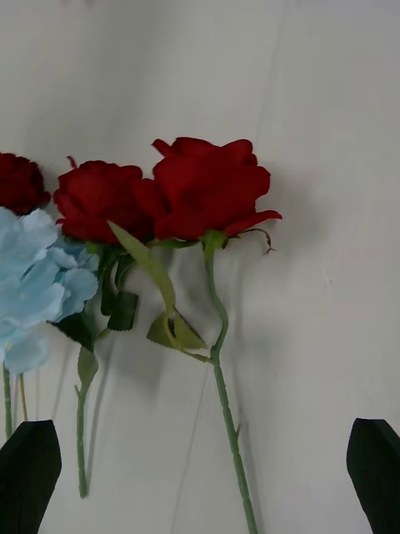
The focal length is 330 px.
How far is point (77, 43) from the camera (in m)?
0.319
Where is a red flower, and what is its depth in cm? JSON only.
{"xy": [192, 188], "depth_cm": 17.6}
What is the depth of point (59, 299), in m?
0.220
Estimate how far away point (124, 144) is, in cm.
29.1
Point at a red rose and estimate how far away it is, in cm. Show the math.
Position in the image: (87, 201)
Edges: (99, 241), (108, 163)
Apparent span = sqrt((108 - 99)^2 + (241 - 163)^2) = 79 px
Physical span ≈ 5.8 cm
Distance from the camera = focal length * physical span / apparent span = 330 * 5.8 / 79 = 24.2 cm
